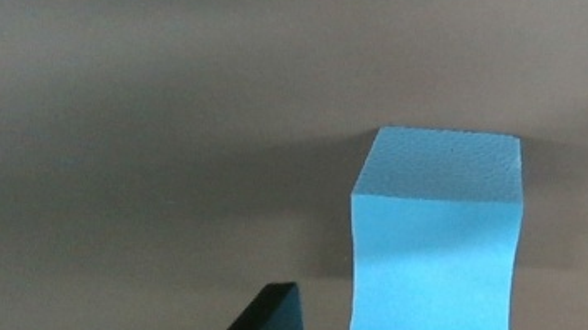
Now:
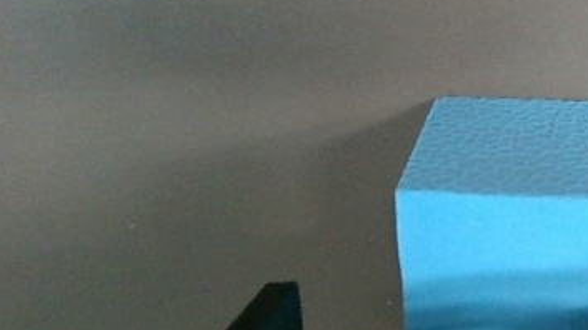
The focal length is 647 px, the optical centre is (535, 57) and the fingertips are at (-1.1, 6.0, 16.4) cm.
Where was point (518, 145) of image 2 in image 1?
[428, 165]
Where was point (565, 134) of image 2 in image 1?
[458, 157]
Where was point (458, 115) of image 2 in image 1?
[394, 142]
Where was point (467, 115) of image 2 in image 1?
[399, 142]
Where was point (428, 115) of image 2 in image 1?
[374, 141]
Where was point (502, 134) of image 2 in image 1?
[419, 156]
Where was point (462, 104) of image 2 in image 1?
[397, 132]
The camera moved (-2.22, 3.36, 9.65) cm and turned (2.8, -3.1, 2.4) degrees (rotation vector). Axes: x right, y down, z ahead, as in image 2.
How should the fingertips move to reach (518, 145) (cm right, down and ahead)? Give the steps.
Match in image 1: (428, 165)
Lens distortion: small
Corrected for the turn = (428, 165) rotated by (-2.8, 3.1, -2.4) degrees = (468, 201)
Parallax in y = 201 - 145 = 56 px
Pixels from centre = 201 - 57 = 144 px
Depth = (focal length * move down - pixels from centre * move ahead) / parallax = (647 * 3.36 - 144 * 9.65) / 56 = (2173.92 - 1389.6) / 56 = 784.32 / 56 = 14.0 cm
Right of the camera = (x - centre x) * depth / focal length = (518 - 535) * 14.0 / 647 = -0.4 cm
Down from the camera = (y - centre y) * depth / focal length = (145 - 57) * 14.0 / 647 = 1.9 cm
From the fingertips = (right, down, depth) - fingertips = (-0.4, 1.9, 14.0) - (-1.1, 6.0, 16.4) = (0.7, -4.1, -2.4) cm
Is that point where the fingertips would close? no
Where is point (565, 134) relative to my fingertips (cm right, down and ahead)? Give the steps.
Match in image 1: (458, 157)
Lens distortion: small
Corrected for the turn = (458, 157) rotated by (-2.8, 3.1, -2.4) degrees = (498, 192)
Parallax in x = 498 - 565 = -67 px
Pixels from centre = 498 - 535 = -37 px
Depth = (focal length * move right - pixels from centre * move ahead) / parallax = (647 * (-2.22) - (-37) * 9.65) / (-67) = (-1436.34 - (-357.05)) / (-67) = -1079.29 / (-67) = 16.1 cm
Right of the camera = (x - centre x) * depth / focal length = (565 - 535) * 16.1 / 647 = 0.7 cm
Down from the camera = (y - centre y) * depth / focal length = (134 - 57) * 16.1 / 647 = 1.9 cm
From the fingertips = (right, down, depth) - fingertips = (0.7, 1.9, 16.1) - (-1.1, 6.0, 16.4) = (1.8, -4.1, -0.3) cm
Is that point where the fingertips would close? no
